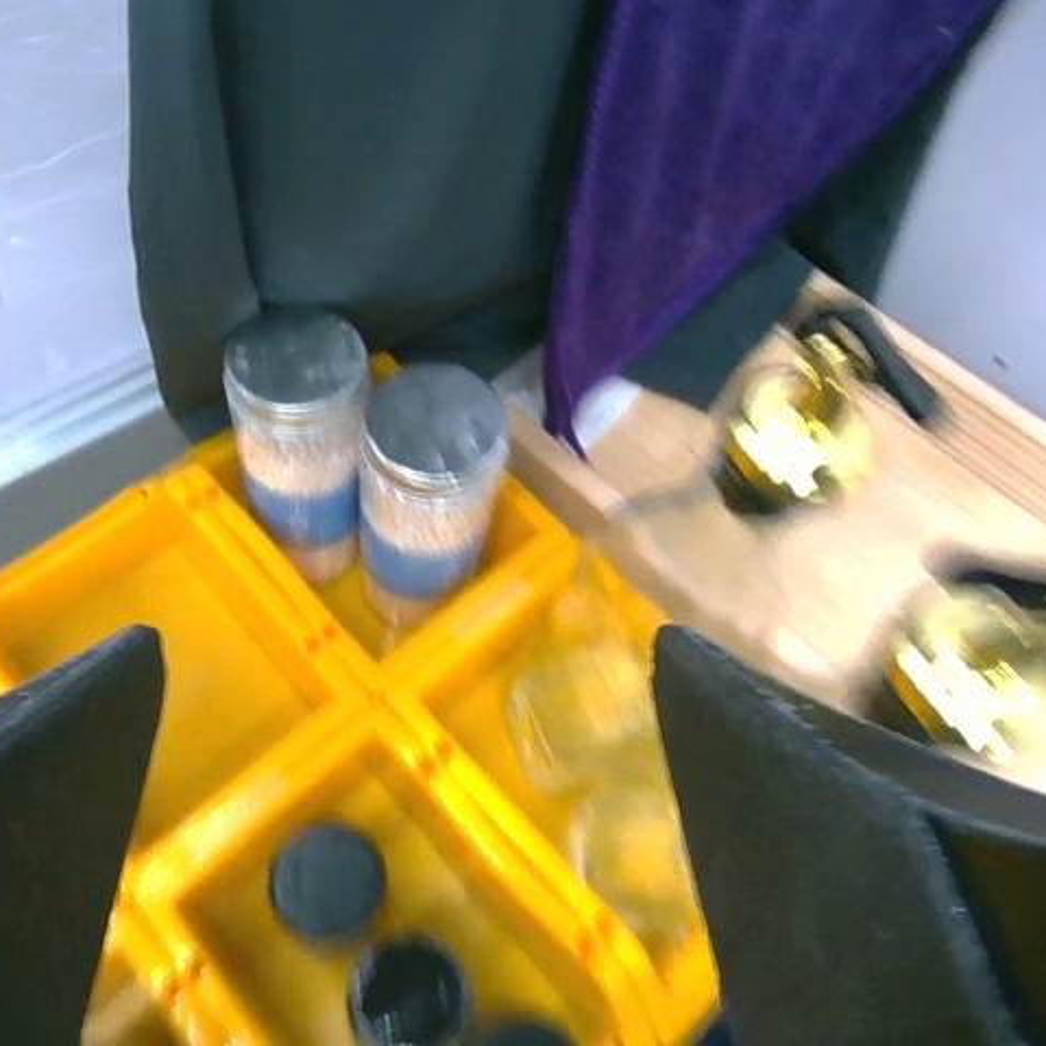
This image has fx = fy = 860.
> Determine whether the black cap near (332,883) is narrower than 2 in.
yes
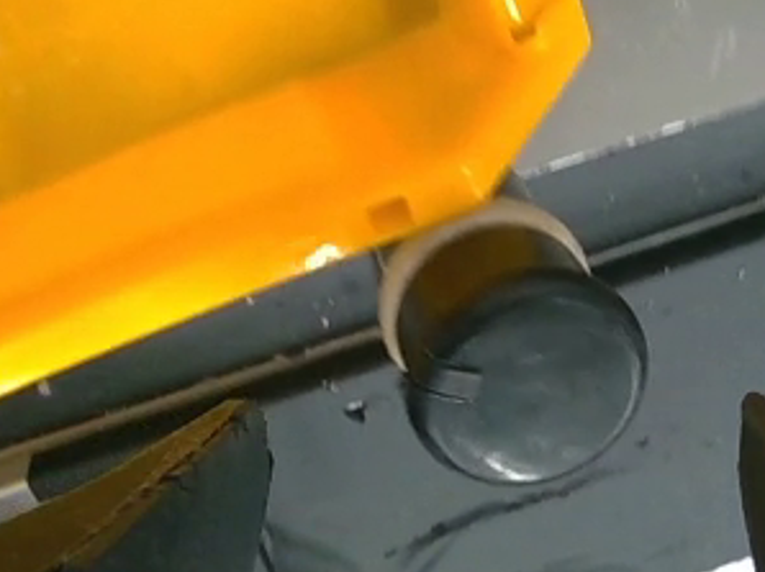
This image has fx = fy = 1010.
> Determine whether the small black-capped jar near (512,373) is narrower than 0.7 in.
no
